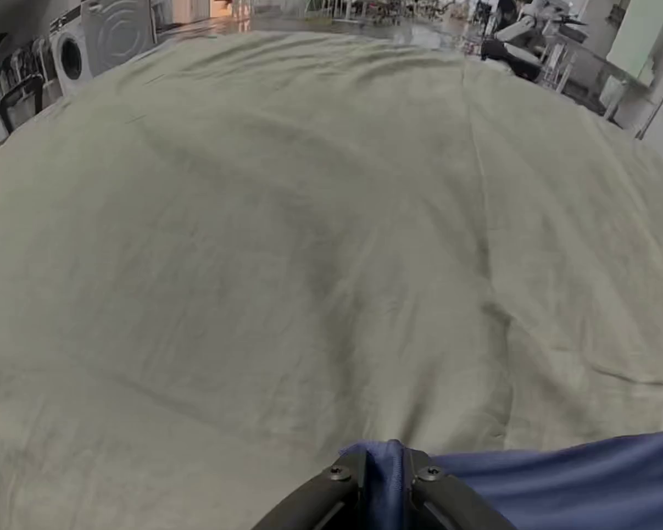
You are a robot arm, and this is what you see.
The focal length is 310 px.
**Question:** please estimate depth for the point at (230, 121)
Report lengths in centimeters. A rough figure will do.
**Answer:** The point at (230, 121) sits about 25 centimetres away.

**Question:** Which one is less deep in the scene, the point at (302, 212) or the point at (510, 458)?
**Answer:** The point at (510, 458) is closer.

**Question:** Can you measure the point at (213, 223) to the point at (302, 212) in centimeters? A rough figure will do.
**Answer:** Roughly 5 centimetres.

**Question:** When you look at this picture and think about how far things are from the camera, which would you say is nearer, the point at (435, 179) or the point at (213, 223)?
**Answer:** That would be the point at (213, 223).

